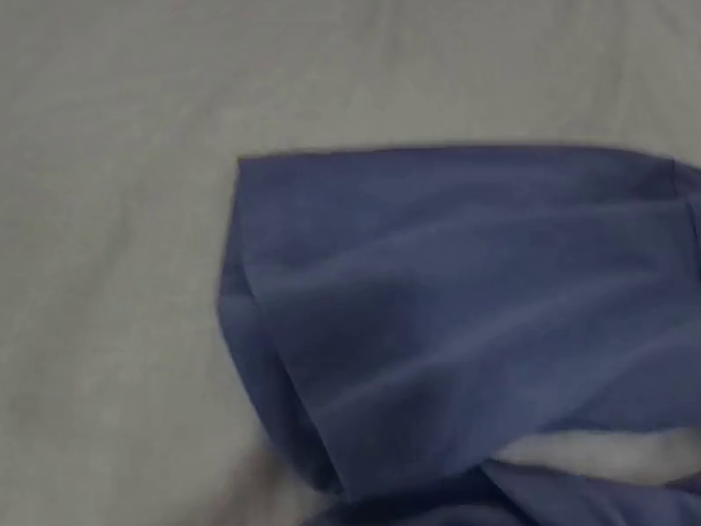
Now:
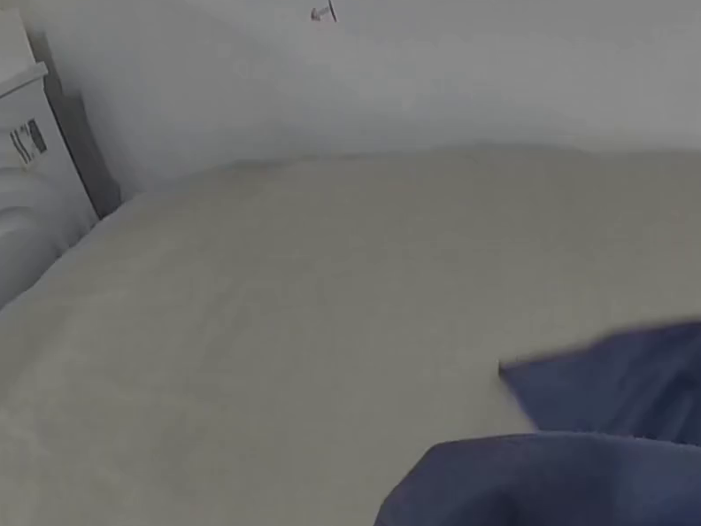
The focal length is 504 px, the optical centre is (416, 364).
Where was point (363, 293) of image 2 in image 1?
out of view
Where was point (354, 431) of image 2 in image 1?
[146, 3]
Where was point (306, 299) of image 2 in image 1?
out of view
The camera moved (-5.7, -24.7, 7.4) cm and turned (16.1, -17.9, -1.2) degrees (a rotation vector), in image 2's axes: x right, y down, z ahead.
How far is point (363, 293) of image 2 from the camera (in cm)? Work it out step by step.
Match in image 1: out of view, so can't triangulate
Estimated depth ≈ 48.6 cm
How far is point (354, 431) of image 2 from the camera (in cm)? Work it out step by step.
Match in image 1: (146, 3)
Lens distortion: too large to triangulate
Estimated depth ≈ 35.9 cm
